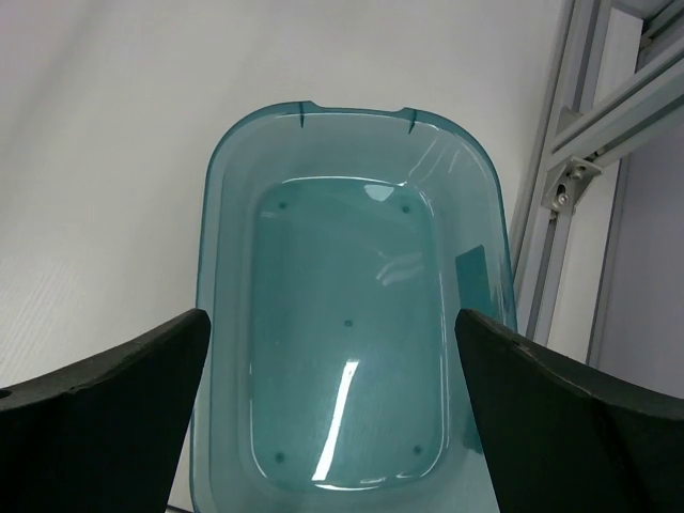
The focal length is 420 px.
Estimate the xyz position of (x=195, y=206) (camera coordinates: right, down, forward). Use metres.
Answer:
(-0.145, -0.052, 0.412)

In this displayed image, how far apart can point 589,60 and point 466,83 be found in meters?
0.170

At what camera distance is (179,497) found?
1.175 ft

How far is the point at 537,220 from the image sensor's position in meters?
0.427

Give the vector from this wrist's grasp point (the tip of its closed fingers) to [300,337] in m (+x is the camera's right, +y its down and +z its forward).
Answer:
(-0.035, 0.054, 0.251)

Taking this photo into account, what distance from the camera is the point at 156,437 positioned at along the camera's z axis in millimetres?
107

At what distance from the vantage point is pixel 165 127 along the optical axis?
42.4 cm

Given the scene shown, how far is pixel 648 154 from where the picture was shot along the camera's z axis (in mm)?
494

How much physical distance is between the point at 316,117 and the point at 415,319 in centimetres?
21.4

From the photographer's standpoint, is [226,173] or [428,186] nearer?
[226,173]

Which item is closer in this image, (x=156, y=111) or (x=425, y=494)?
(x=425, y=494)

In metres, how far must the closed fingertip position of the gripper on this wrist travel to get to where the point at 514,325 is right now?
0.247

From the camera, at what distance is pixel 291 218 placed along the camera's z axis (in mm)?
422

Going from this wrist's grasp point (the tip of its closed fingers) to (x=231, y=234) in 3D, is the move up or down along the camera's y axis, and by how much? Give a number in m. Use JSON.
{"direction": "up", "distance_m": 0.043}

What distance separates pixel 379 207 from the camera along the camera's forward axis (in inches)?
17.16

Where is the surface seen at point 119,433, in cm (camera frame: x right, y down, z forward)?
(-4.8, 3.7, 8.9)

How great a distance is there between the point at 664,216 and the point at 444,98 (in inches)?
10.75

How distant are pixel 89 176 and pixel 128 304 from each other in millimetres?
132

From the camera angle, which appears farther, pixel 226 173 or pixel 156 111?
pixel 156 111

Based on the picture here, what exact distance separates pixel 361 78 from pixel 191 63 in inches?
7.25

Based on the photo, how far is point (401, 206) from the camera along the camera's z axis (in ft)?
1.434

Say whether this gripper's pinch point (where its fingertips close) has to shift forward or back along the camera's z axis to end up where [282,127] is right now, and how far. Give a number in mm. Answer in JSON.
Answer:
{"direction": "forward", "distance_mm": 213}

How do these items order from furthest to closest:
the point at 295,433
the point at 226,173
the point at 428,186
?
1. the point at 428,186
2. the point at 295,433
3. the point at 226,173

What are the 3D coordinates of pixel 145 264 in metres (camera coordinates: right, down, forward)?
(-0.185, 0.004, 0.394)

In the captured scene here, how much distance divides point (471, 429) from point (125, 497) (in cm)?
35.5

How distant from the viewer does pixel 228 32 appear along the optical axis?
45.7cm

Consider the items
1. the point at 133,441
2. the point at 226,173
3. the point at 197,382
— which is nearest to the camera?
the point at 133,441
